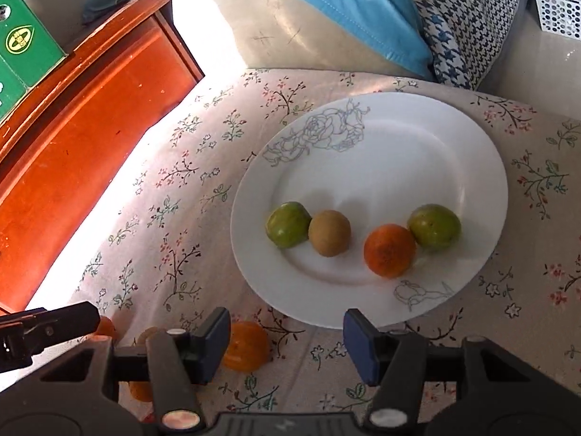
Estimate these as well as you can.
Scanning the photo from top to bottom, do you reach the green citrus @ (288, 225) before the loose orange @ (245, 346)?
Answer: Yes
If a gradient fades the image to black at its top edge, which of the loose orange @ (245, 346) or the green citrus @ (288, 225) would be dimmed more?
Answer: The green citrus
